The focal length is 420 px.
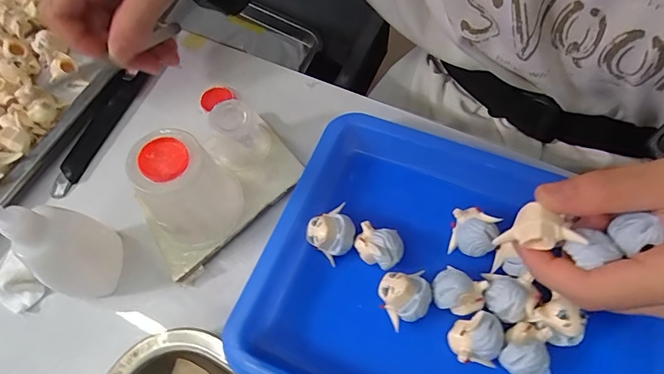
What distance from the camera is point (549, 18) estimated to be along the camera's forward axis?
0.812 feet

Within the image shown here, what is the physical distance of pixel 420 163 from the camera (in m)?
0.290

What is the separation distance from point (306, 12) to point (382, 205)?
0.545m

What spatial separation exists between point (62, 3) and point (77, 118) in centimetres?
8.8

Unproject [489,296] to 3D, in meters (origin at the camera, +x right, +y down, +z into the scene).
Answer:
(0.087, 0.060, 0.231)

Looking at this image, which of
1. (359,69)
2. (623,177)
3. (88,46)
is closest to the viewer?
(623,177)

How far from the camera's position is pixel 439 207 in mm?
275

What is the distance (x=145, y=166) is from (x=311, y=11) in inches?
22.85

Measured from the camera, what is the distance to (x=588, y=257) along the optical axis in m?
0.182

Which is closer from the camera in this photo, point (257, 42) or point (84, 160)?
point (84, 160)

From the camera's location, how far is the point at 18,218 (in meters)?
0.195

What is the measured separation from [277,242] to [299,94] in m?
0.129

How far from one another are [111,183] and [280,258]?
0.145m

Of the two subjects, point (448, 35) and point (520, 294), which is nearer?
point (520, 294)

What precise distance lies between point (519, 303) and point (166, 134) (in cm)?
21.0

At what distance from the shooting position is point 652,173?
7.02 inches

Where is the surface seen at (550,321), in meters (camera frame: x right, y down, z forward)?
(0.115, 0.071, 0.221)

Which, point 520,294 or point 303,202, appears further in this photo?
point 303,202

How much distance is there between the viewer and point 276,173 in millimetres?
282

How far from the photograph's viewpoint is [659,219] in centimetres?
17.8

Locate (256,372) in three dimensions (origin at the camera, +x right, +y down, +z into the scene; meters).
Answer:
(-0.039, 0.095, 0.214)

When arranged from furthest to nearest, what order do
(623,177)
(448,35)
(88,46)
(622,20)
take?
1. (448,35)
2. (88,46)
3. (622,20)
4. (623,177)

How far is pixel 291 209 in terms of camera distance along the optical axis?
0.830ft
